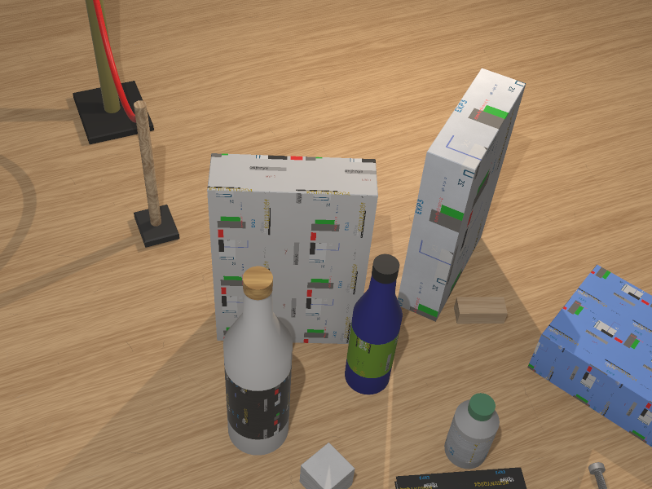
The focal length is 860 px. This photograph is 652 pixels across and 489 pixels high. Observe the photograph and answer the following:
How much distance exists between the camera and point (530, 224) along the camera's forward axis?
1.337 m

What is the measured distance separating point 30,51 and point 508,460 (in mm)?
1093

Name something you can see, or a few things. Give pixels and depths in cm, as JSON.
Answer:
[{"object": "bottle", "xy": [375, 330], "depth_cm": 101.3}, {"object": "cube", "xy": [327, 470], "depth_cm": 99.6}, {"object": "box", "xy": [292, 237], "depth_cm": 100.2}]

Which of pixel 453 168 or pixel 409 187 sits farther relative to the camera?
pixel 409 187

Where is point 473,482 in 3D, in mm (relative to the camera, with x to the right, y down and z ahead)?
(178, 286, 1030)

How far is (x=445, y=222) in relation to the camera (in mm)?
1059

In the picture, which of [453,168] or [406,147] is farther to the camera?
[406,147]

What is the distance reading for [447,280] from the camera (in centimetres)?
114.6

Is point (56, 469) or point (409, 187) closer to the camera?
point (56, 469)

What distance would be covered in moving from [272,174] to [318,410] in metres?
0.326

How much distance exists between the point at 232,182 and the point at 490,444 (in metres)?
0.437

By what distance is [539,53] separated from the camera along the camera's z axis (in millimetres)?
1635

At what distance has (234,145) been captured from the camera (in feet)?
4.648

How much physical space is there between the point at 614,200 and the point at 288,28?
2.259 ft

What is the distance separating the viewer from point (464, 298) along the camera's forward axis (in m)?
1.202

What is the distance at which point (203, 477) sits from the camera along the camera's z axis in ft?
3.377

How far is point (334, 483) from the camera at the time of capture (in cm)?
98.6

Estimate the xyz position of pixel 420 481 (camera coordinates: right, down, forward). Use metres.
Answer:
(0.114, 0.284, 1.027)
